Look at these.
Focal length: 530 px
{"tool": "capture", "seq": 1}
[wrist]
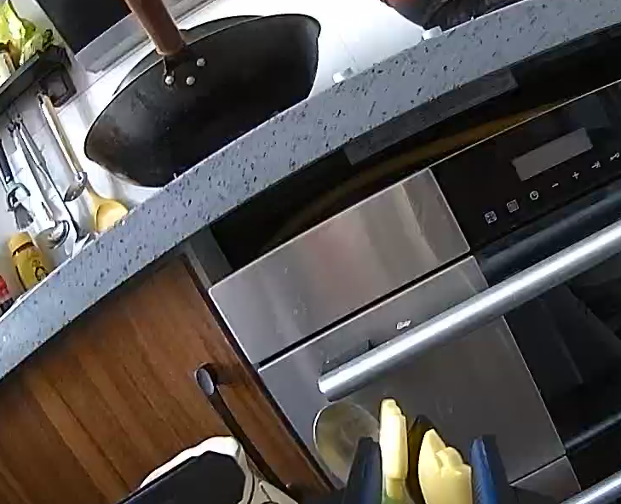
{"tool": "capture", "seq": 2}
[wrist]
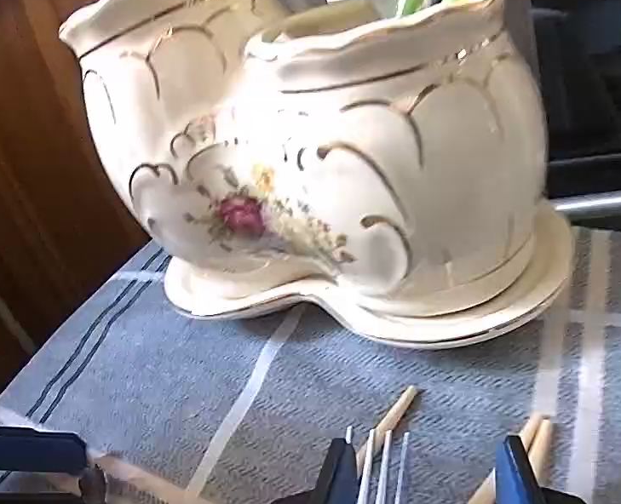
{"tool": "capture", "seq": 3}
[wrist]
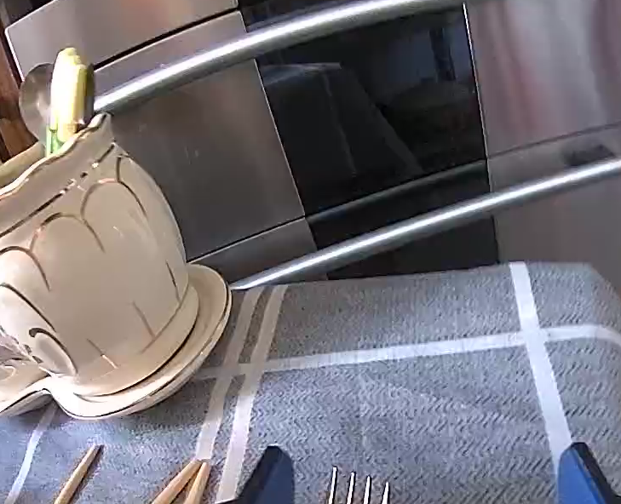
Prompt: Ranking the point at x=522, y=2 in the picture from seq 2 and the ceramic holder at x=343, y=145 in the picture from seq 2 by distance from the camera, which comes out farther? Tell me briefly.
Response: The point at x=522, y=2 in the picture from seq 2 sits farther back.

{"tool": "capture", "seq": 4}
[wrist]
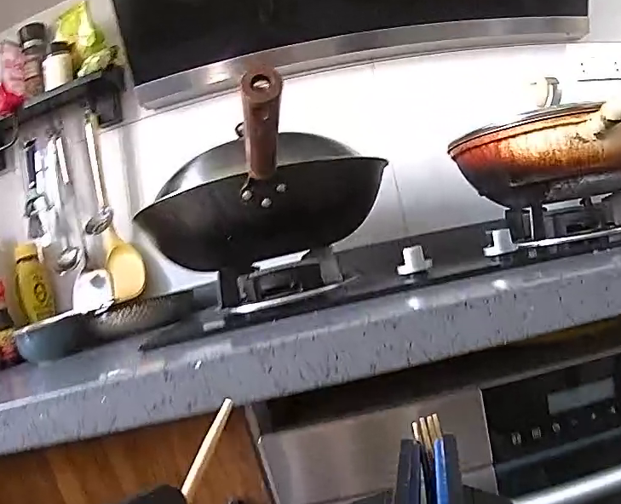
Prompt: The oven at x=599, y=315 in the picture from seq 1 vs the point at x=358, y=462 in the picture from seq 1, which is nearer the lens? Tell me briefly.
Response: The point at x=358, y=462 in the picture from seq 1, I think.

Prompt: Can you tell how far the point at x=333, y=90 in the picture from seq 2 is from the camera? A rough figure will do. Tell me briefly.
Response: I'd say 5 inches.

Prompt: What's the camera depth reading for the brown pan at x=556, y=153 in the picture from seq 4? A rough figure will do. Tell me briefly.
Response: The brown pan at x=556, y=153 in the picture from seq 4 sits about 23 inches away.

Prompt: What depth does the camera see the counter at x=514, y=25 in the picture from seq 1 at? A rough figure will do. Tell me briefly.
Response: The counter at x=514, y=25 in the picture from seq 1 sits about 13 inches away.

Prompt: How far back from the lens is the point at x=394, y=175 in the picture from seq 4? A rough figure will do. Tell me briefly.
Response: The point at x=394, y=175 in the picture from seq 4 sits about 39 inches away.

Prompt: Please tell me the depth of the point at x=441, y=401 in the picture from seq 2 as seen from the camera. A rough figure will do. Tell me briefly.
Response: Depth: 7 inches.

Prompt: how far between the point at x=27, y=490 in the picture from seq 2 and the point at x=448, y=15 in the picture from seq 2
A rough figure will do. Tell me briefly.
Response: It's about 10 inches.

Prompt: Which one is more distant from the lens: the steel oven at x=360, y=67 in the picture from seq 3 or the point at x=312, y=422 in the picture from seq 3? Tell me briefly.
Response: It would be the steel oven at x=360, y=67 in the picture from seq 3.

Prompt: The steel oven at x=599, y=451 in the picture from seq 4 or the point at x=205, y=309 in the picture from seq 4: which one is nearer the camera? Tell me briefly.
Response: That's the steel oven at x=599, y=451 in the picture from seq 4.

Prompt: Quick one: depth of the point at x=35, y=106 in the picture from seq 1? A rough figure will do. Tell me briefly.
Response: The depth is 38 inches.

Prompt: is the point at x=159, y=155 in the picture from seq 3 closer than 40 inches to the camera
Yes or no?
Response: yes

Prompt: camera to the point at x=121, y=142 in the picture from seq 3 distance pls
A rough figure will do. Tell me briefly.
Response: Approximately 18 inches.

